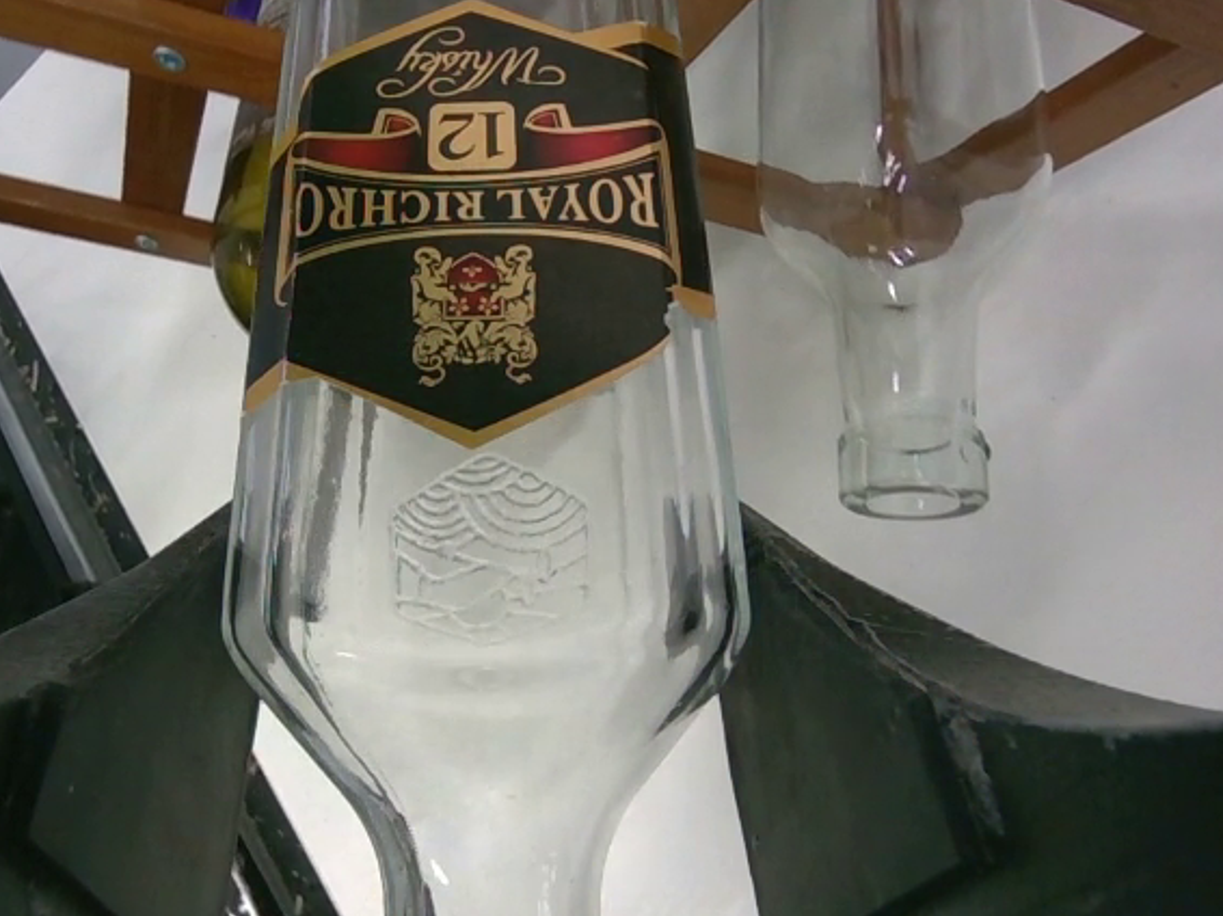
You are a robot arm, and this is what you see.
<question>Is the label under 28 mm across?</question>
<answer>No</answer>
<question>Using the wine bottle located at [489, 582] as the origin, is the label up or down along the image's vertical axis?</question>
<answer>Up</answer>
